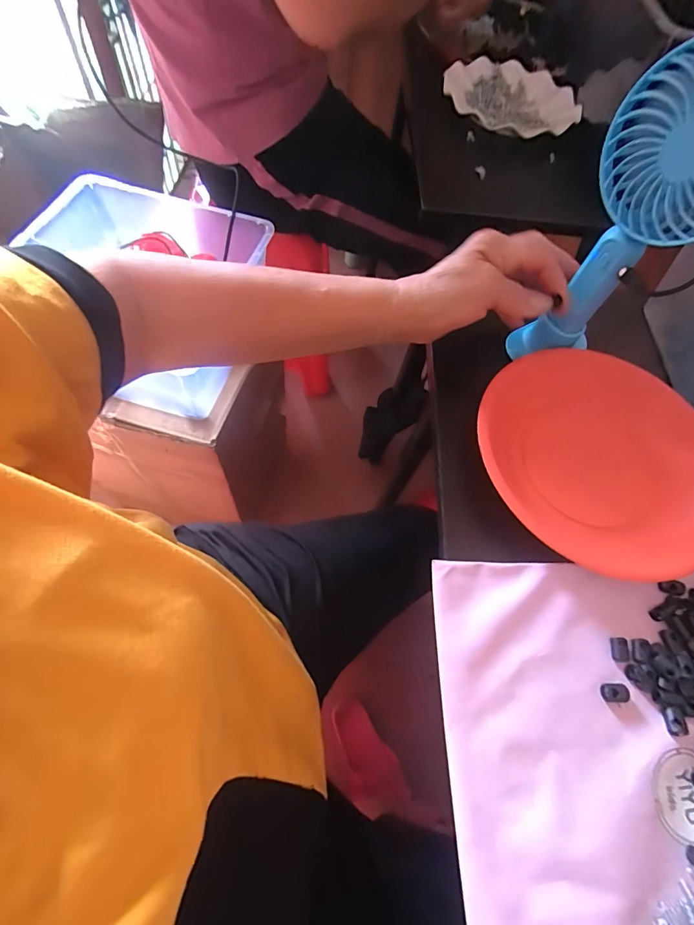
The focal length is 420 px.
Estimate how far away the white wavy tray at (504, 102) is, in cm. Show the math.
Opposite edges: (443, 83), (581, 113)
Actual size ≈ 19.7 cm
Apparent size = √((581 - 443)² + (113 - 83)²) = 141 px
Distance from the camera = focal length × actual size / apparent size = 420 × 19.7 / 141 = 58.7 cm
